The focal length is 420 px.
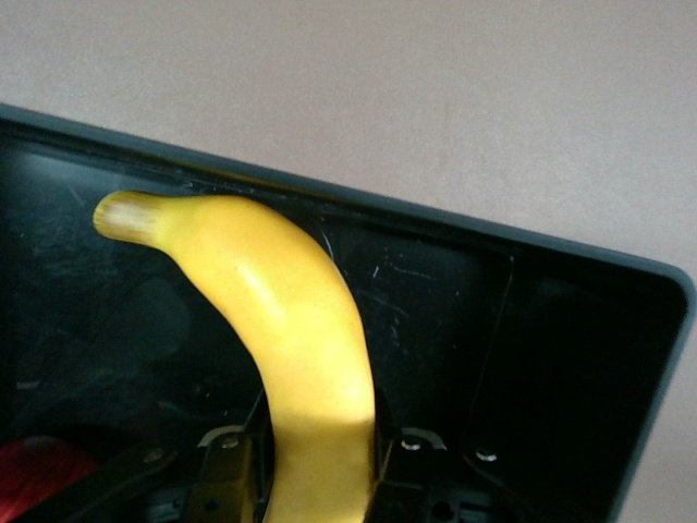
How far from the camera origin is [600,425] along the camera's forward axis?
0.513ft

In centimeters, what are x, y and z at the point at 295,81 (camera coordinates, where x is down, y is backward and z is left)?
(-8.9, -20.3, 2.7)

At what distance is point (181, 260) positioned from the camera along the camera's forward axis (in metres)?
0.132

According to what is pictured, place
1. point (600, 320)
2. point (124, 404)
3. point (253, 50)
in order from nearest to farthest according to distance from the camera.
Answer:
point (600, 320) → point (253, 50) → point (124, 404)

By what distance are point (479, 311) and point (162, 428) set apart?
0.596 ft

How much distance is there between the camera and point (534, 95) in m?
0.214

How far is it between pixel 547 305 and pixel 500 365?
44 mm

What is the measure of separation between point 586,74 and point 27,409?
1.102 feet

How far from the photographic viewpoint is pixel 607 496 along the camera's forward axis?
148mm

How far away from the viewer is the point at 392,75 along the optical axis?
0.206 meters

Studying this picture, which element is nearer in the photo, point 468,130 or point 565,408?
point 565,408

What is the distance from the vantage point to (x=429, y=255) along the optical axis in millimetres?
221

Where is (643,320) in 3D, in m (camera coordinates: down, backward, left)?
(0.019, -0.147, -0.102)

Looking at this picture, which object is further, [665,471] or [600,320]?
[665,471]

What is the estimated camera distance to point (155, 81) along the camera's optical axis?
0.650 ft

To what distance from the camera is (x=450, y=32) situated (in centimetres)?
20.5

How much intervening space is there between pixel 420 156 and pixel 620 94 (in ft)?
0.361

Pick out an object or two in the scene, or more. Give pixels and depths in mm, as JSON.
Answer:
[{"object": "banana", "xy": [294, 316], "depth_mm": 122}, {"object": "box wall", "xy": [436, 215], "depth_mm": 119}]
